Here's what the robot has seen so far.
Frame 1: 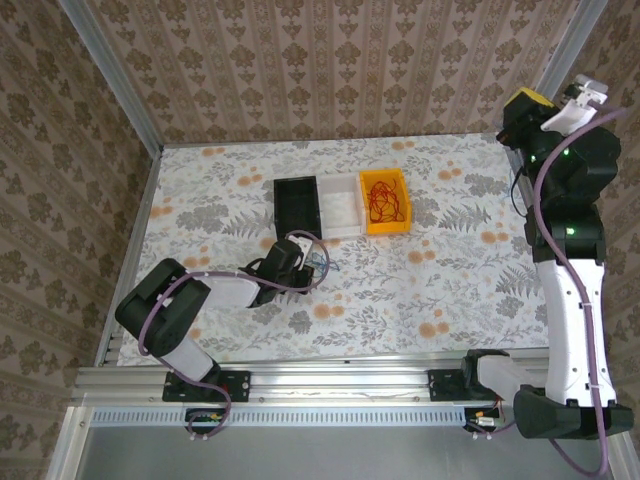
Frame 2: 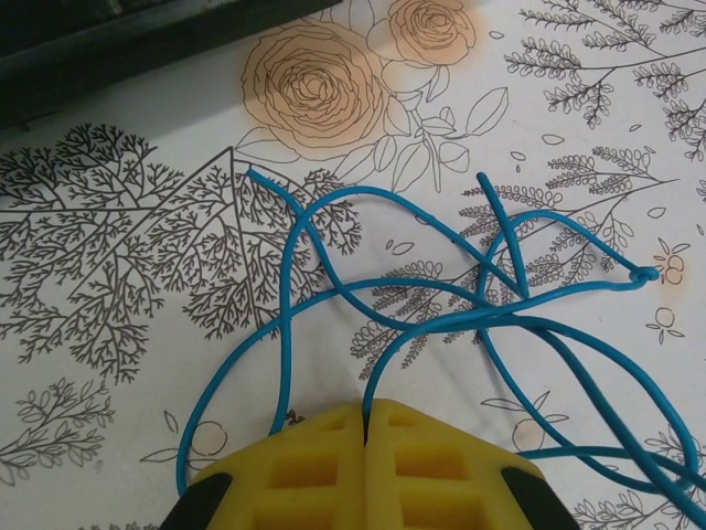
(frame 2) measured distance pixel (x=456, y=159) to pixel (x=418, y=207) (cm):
1.9
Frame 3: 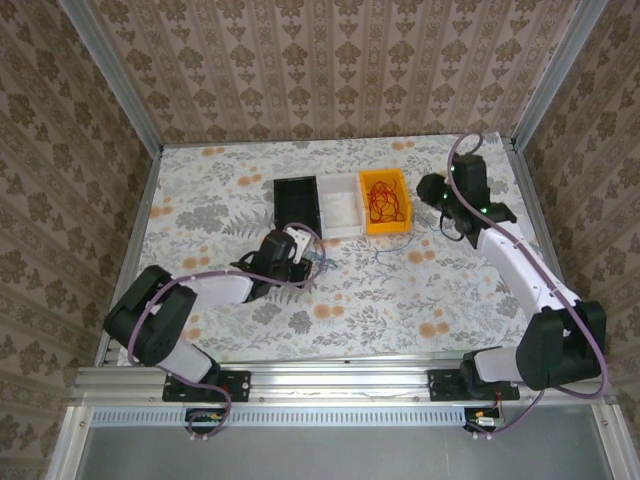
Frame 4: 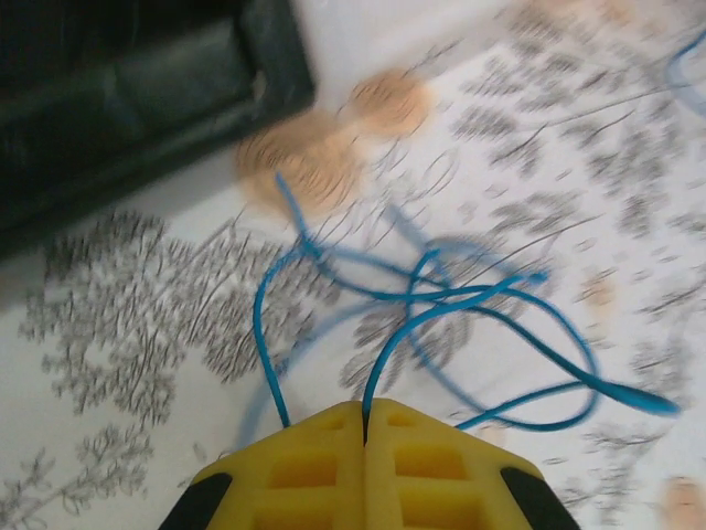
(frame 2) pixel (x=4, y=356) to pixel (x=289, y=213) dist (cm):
6.7
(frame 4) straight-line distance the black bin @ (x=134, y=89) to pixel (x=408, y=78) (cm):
9.9
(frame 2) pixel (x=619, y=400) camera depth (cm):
10.8
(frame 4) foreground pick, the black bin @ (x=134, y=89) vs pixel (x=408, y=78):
black bin @ (x=134, y=89)
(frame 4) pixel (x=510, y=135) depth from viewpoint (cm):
15.9
